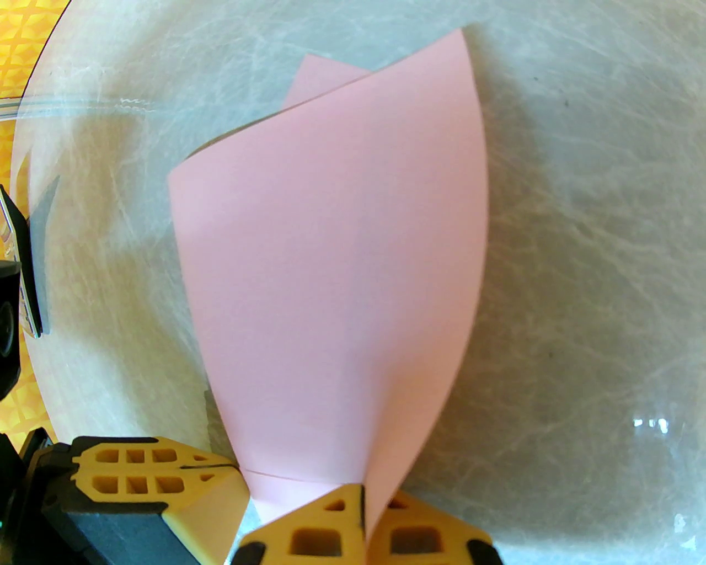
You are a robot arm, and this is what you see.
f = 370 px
How far ahead of the fingertips, in the direction they point, is the paper near [332, 230]? Report lengths in centimetres.

2 centimeters

How much up-down offset separates the paper near [332, 230] from the TCP's approach line in the tool frame? Report lengths in centimetres.

up: 6 centimeters

